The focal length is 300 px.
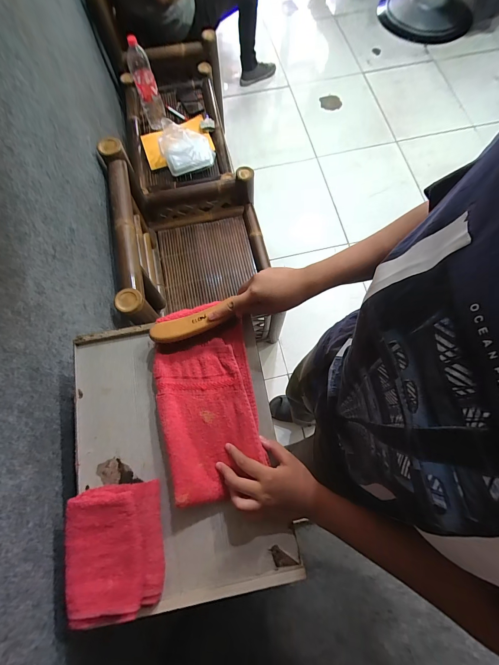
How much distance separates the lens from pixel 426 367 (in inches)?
8.41

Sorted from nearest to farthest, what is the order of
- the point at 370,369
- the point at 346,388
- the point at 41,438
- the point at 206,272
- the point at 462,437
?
the point at 462,437 < the point at 370,369 < the point at 346,388 < the point at 41,438 < the point at 206,272

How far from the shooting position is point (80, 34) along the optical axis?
101.3 centimetres

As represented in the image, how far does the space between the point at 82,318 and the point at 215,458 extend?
418 mm

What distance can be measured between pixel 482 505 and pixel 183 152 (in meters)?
1.304

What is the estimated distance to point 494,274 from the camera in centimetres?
17.5

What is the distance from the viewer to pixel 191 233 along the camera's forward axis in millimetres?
1197

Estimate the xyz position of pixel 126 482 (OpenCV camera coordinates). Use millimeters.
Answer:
(-179, 218, 430)

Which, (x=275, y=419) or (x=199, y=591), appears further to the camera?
(x=275, y=419)

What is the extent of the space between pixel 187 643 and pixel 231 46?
260.0 centimetres

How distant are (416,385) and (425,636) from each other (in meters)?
0.620

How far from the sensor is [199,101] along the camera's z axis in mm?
1368

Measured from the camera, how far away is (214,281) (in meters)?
1.191

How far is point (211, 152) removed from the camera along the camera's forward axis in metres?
1.175

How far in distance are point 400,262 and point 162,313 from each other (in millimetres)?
974

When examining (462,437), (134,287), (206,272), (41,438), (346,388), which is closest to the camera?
(462,437)

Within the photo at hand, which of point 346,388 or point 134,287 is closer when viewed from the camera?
point 346,388

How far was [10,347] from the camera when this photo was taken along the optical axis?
416mm

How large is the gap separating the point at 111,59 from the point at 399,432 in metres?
1.723

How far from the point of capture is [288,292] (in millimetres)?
433

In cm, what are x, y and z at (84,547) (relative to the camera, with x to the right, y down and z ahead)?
(-21.2, 27.6, 38.0)

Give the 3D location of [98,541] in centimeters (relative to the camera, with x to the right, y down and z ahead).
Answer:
(-19.4, 26.9, 38.1)
